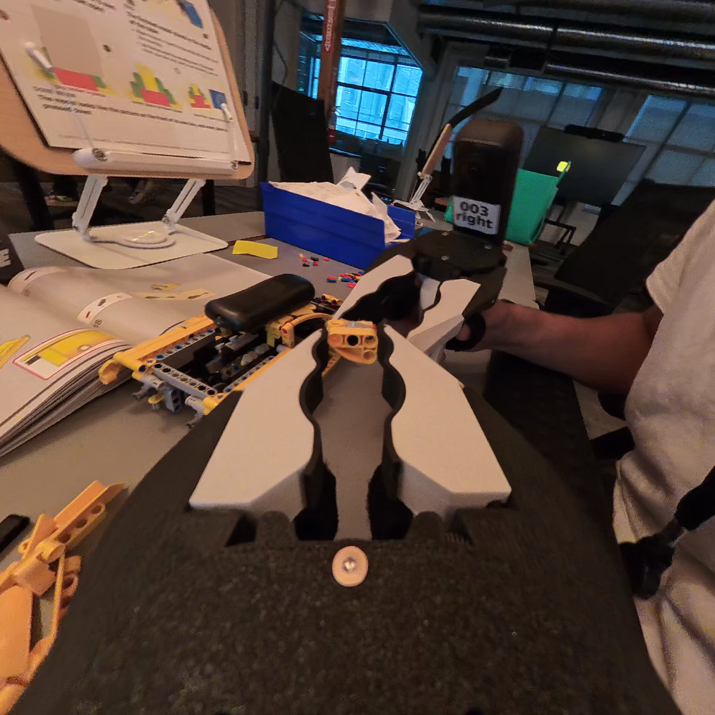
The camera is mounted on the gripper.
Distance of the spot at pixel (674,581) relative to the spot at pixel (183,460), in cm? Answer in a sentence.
The actual distance between the spot at pixel (183,460) and the spot at pixel (674,581) is close to 32.0 cm.

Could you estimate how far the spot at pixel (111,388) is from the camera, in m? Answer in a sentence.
From the lens, the spot at pixel (111,388) is about 0.238 m away.

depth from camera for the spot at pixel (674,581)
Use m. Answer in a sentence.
The spot at pixel (674,581) lies at roughly 0.206 m from the camera.

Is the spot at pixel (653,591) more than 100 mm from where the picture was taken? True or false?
true

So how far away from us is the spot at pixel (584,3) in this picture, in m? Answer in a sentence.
The spot at pixel (584,3) sits 3.512 m from the camera.

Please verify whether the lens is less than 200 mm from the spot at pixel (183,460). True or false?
true

